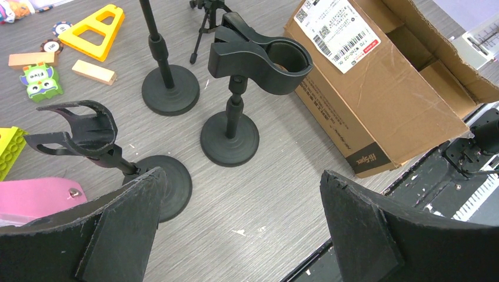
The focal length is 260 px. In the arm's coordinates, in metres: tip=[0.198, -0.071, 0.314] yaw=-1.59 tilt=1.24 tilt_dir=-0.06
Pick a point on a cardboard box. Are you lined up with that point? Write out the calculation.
Cardboard box: at (389, 108)
Spot straight below the gripper: (225, 216)
Gap right in the image ≈ 0.218 m
Gap up in the image ≈ 0.134 m
Image right, in the arm's axes = (cos(yaw), sin(yaw)) = (cos(-1.59), sin(-1.59)) = (-0.019, -1.000)
Image up, in the arm's axes = (-sin(yaw), cos(yaw)) = (1.000, -0.019)
Move = gap right * image right + gap up * image up = 0.218 * (-0.019, -1.000) + 0.134 * (1.000, -0.019) = (0.130, -0.221) m
Goal = tip + move = (0.198, -0.071) + (0.130, -0.221) = (0.328, -0.292) m
Length of the move = sqrt(0.130^2 + (-0.221)^2) = 0.256 m
Lined up (within 0.02 m)? 0.256 >= 0.02, so no
